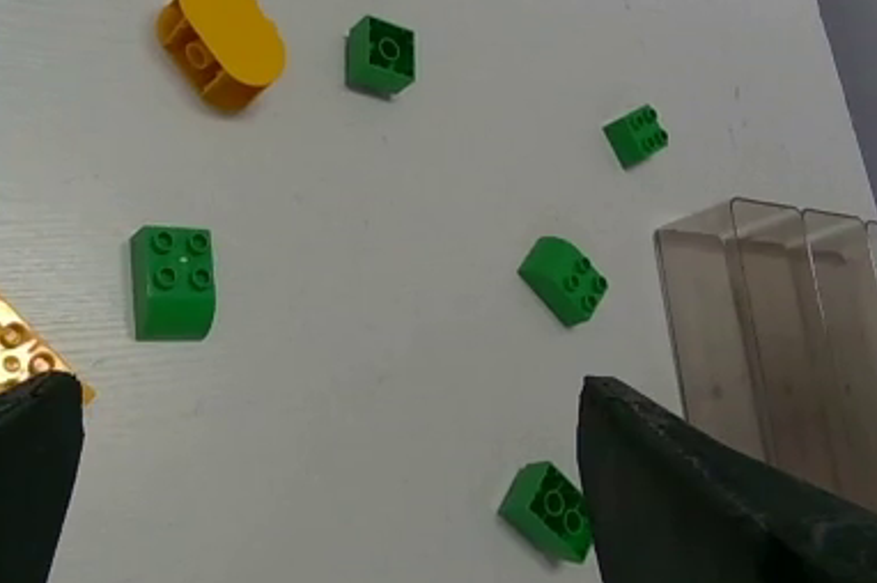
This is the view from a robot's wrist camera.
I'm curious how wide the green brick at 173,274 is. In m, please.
approx. 0.036 m

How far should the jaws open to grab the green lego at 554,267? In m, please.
approx. 0.034 m

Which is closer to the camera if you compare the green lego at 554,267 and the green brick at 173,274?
the green brick

